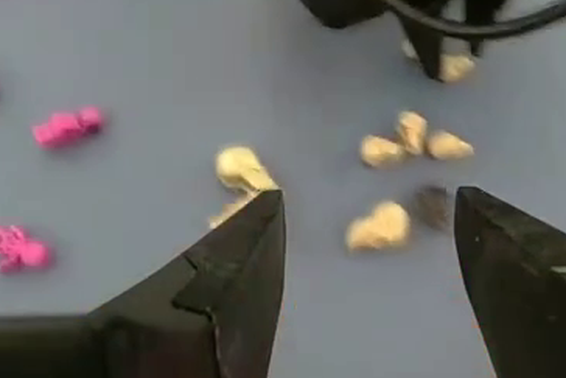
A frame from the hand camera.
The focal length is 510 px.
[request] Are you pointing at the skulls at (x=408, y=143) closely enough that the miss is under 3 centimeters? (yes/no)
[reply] No
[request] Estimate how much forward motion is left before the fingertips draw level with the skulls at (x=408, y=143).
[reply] 17.6 centimeters
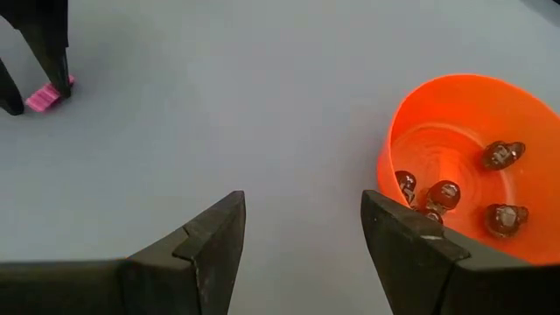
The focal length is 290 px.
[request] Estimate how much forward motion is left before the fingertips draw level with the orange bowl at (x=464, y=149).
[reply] 9.9 centimeters
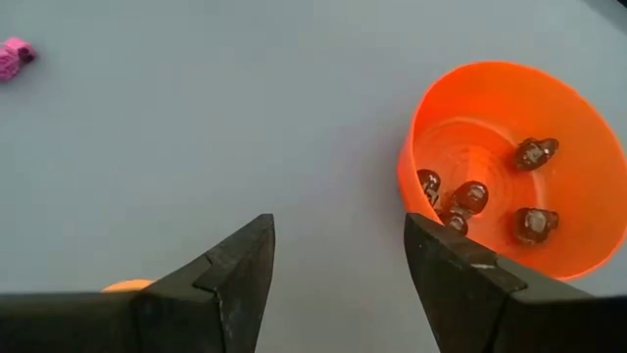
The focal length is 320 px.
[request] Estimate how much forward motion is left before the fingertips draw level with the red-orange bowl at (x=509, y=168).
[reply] 9.7 centimeters
